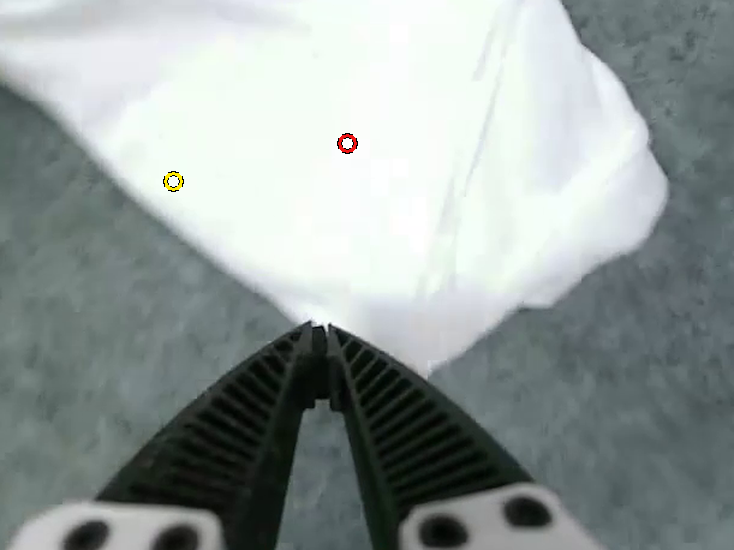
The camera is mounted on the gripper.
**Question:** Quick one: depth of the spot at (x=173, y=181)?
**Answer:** 16.3 centimeters or so.

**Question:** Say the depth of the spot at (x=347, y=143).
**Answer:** The depth is 16.1 centimeters.

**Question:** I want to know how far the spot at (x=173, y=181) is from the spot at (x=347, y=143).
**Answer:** 5.3 centimeters

